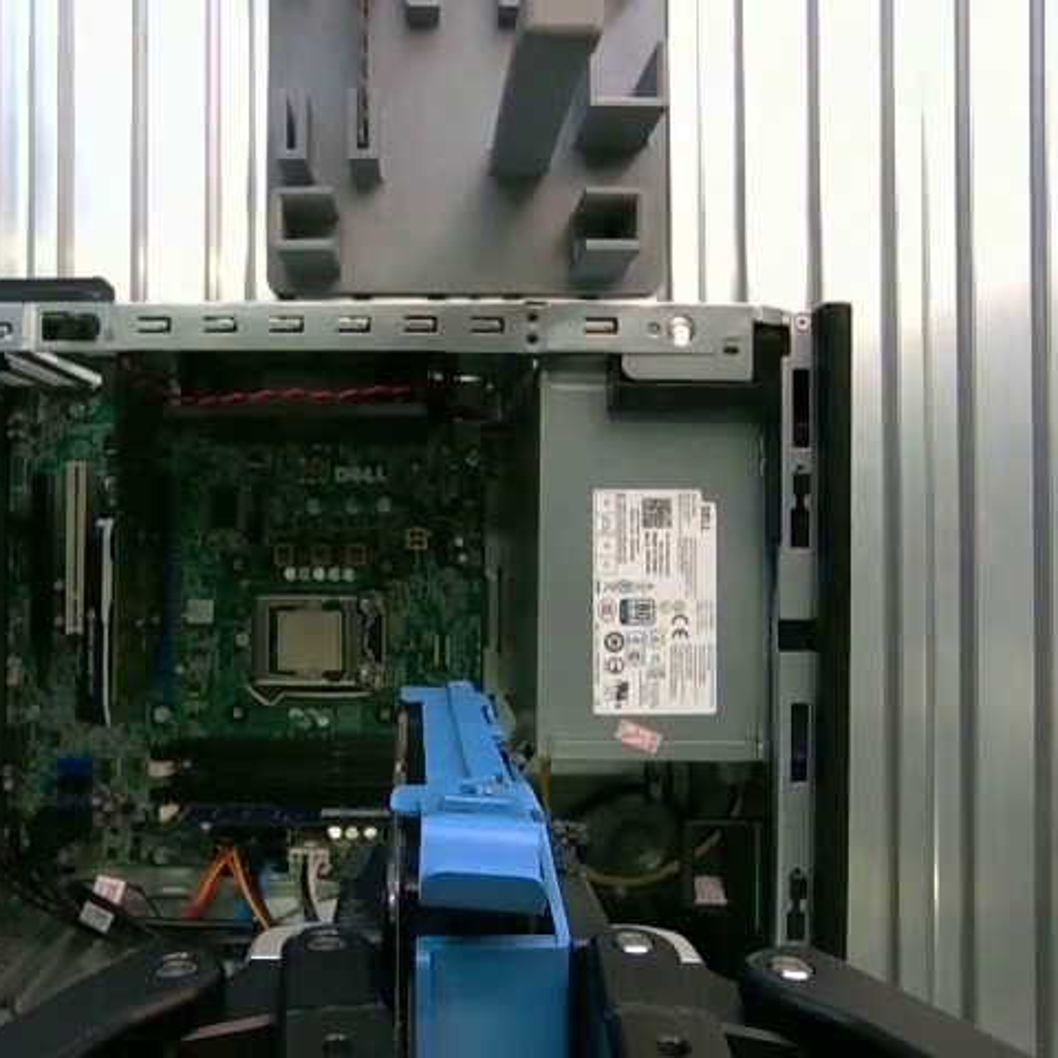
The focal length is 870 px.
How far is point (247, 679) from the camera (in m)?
0.441
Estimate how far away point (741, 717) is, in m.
0.298
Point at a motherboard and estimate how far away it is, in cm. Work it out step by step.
Location: (236, 585)
Edge pixels: (9, 617), (483, 622)
Size in the image = √((483 - 9)² + (622 - 617)²) = 474 px
Physical size ≈ 24.2 cm
Depth = focal length × physical size / size in the image = 870 × 24.2 / 474 = 44.4 cm
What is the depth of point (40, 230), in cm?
46.0
